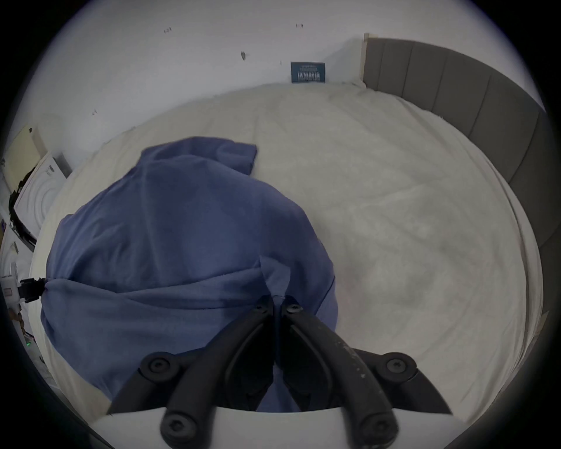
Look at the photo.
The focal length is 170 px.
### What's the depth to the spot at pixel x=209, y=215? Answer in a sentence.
Its depth is about 5.3 in.

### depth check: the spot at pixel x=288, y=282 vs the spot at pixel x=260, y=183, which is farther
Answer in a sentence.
The more distant is the spot at pixel x=260, y=183.

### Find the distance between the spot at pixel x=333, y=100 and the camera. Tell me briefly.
Approximately 13.2 in.

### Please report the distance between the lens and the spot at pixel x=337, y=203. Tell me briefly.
Maybe 5.7 in.

